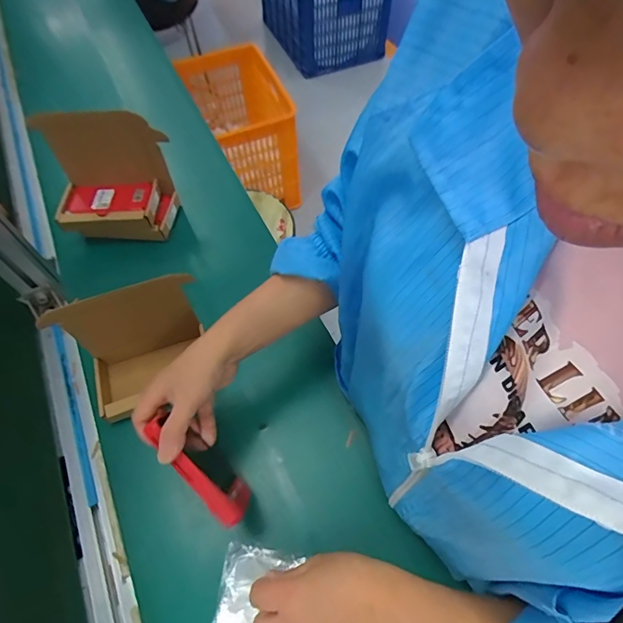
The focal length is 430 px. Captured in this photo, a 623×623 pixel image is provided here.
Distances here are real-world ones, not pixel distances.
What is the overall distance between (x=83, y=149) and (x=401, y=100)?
0.563m

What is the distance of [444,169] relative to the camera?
0.204 metres

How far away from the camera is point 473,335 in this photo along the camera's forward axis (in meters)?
0.192

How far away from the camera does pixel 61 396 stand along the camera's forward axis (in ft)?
1.745

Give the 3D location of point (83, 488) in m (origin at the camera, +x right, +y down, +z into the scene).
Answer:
(-0.254, 0.197, 0.473)

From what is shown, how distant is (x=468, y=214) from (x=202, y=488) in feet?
1.041

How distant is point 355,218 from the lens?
289mm

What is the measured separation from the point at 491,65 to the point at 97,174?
0.639m

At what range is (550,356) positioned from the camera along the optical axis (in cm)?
16.9

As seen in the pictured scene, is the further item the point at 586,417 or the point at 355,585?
the point at 355,585

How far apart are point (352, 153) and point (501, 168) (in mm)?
168

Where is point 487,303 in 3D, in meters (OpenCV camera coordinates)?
(0.077, -0.003, 0.185)

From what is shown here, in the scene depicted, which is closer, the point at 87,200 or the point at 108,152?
the point at 108,152

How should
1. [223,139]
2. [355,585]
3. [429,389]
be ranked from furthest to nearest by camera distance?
[223,139] → [355,585] → [429,389]

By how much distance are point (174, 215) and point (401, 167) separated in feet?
1.716

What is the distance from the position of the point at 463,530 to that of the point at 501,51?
244 mm

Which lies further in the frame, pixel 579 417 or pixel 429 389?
pixel 429 389

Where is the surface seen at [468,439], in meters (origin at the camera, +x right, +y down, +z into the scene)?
(0.078, 0.063, 0.210)

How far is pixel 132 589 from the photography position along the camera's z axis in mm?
422

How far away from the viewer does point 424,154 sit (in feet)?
0.695

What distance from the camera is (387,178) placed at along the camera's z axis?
0.248 m

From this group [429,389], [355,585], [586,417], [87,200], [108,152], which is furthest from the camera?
[87,200]

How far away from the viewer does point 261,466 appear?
0.488 m
